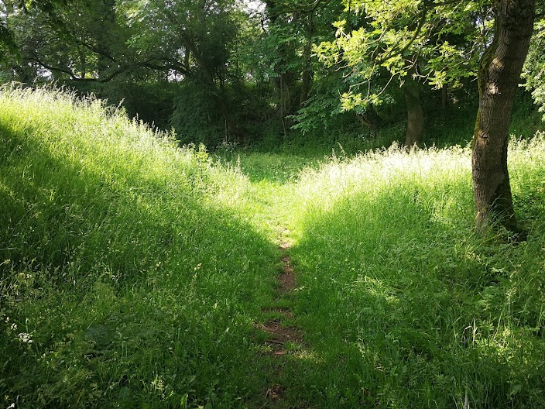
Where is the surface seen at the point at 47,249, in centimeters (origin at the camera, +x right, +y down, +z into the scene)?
(-248, 50, 402)

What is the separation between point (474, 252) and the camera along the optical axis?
14.7 feet

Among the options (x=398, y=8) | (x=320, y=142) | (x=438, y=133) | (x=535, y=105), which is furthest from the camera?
(x=320, y=142)

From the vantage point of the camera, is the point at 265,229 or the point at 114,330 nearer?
the point at 114,330

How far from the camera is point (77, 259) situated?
12.6ft

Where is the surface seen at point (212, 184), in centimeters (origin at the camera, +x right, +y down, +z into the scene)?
(-146, -48, 876)

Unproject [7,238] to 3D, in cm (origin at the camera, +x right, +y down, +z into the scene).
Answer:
(-277, 36, 382)

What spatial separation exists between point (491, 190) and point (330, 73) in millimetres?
14940

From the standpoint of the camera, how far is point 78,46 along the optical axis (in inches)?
904

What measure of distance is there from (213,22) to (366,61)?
1963cm

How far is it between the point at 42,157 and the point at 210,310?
3520mm

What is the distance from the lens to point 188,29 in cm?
2273

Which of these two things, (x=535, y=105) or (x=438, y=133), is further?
(x=438, y=133)

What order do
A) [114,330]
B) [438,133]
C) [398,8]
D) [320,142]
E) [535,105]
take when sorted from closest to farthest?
1. [114,330]
2. [398,8]
3. [535,105]
4. [438,133]
5. [320,142]

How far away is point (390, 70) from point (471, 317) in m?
4.54

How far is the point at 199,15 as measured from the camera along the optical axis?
891 inches

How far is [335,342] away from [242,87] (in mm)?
26928

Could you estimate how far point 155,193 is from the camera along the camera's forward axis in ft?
21.6

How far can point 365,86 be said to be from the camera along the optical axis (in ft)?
54.3

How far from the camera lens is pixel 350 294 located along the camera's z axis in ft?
14.7

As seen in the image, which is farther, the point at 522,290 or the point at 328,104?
the point at 328,104

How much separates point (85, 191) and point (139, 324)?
9.04 ft

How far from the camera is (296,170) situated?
627 inches
